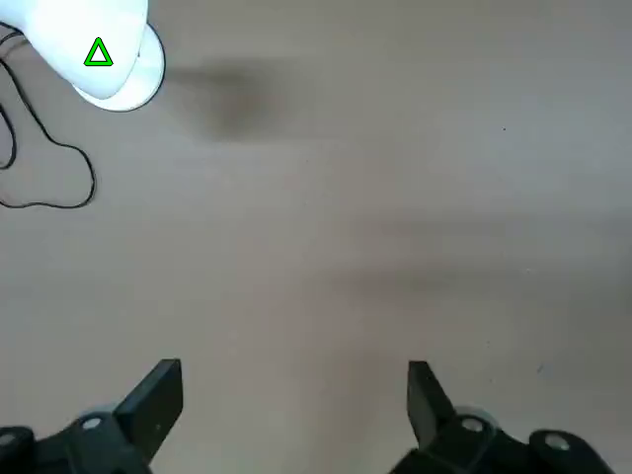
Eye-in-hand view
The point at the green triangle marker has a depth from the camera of 28.4 centimeters.
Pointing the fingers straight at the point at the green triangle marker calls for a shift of 15.8 centimeters left and 17.6 centimeters up.
